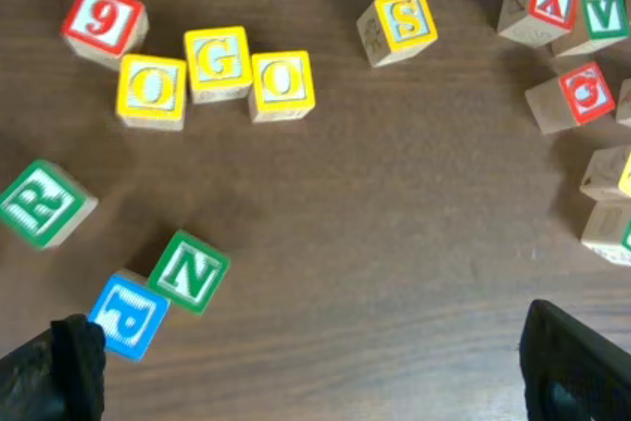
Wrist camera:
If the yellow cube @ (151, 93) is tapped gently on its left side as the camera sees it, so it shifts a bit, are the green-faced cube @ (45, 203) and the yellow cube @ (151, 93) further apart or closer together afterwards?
further apart
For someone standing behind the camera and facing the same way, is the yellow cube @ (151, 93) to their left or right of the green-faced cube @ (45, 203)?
right
